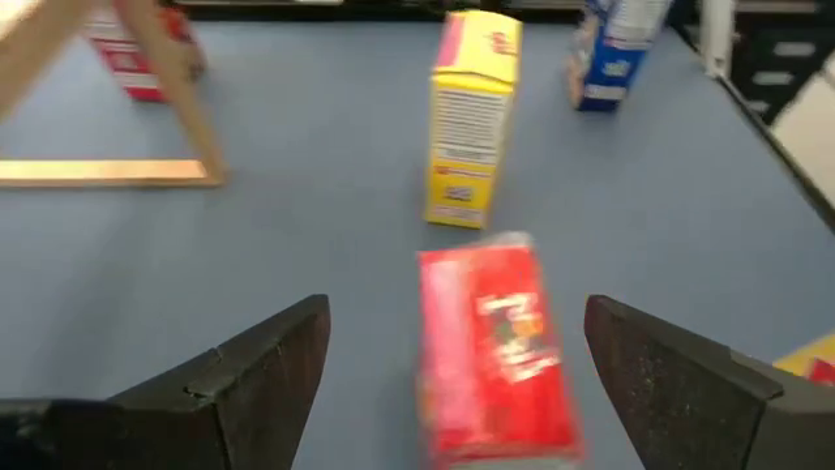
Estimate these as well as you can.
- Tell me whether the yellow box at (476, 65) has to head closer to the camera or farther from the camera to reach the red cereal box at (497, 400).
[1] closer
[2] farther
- 1
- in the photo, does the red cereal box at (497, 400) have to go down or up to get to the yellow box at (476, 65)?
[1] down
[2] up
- 2
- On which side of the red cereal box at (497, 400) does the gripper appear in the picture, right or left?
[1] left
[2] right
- 1
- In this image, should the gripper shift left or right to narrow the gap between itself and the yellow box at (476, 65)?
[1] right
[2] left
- 1
